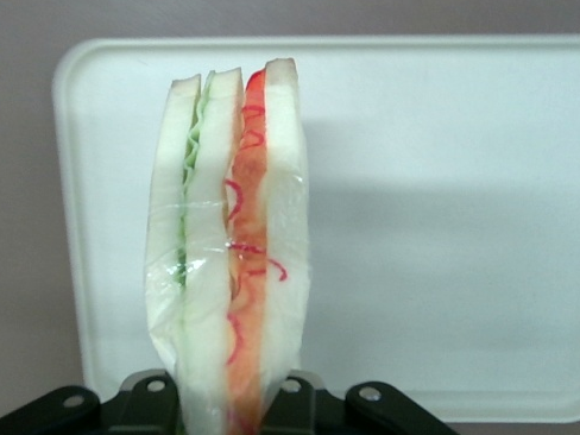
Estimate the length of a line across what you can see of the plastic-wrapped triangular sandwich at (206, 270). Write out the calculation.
Physical size: about 4.5 cm
Opposite edges: (146, 270), (308, 270)
Size in the image = 308 - 146 = 162 px
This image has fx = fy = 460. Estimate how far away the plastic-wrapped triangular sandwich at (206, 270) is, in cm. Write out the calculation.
Distance from the camera = focal length * physical size / size in the image = 460 * 4.5 / 162 = 12.8 cm
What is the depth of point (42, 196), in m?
0.31
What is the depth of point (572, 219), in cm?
30.6
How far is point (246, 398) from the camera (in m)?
0.11
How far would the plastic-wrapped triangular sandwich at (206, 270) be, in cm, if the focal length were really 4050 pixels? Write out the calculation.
Distance from the camera = focal length * physical size / size in the image = 4050 * 4.5 / 162 = 112.5 cm
